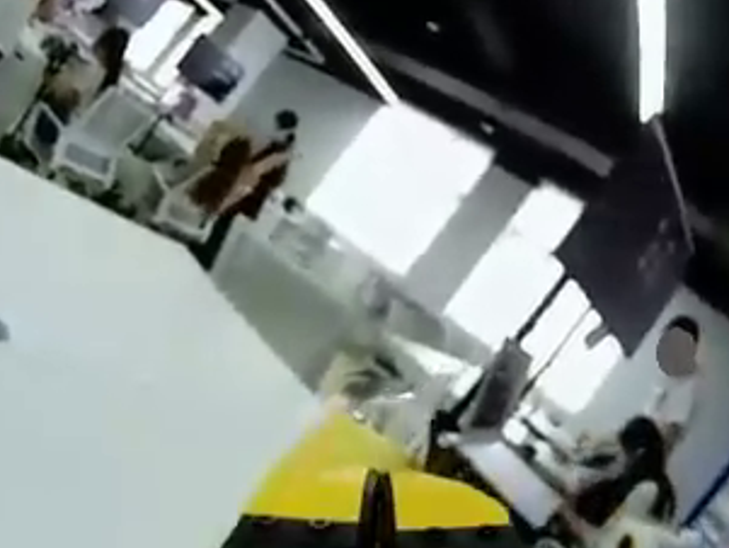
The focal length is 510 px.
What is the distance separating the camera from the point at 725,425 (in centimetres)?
346.8

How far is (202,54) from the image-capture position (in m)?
3.22

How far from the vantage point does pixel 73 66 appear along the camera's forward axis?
7.839 feet

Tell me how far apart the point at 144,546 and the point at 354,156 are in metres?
5.57

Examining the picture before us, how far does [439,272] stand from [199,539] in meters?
4.68

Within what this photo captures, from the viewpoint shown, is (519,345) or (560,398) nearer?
(519,345)

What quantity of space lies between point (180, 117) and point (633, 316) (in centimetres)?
333.3

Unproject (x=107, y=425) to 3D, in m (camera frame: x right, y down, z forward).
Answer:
(-0.285, 0.174, 0.505)

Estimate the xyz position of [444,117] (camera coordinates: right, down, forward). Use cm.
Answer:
(87.9, -170.6, 540.9)

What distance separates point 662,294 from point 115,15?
3261 millimetres

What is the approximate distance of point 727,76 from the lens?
207.1 cm

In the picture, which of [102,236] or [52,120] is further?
[52,120]

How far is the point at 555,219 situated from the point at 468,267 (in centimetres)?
98.8

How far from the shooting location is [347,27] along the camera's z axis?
4.43 metres

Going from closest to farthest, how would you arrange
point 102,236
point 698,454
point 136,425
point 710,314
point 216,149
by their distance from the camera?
point 136,425
point 102,236
point 216,149
point 698,454
point 710,314

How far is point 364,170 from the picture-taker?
5.64 m

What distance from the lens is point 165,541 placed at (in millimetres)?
414

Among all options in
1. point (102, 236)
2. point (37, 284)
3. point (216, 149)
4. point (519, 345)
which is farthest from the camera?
point (216, 149)

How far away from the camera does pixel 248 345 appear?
1064mm

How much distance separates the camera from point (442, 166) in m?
5.34

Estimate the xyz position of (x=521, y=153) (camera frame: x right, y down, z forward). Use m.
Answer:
(1.568, -1.174, 4.837)

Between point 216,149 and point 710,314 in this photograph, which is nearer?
point 216,149

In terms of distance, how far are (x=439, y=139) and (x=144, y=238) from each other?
4.70 m
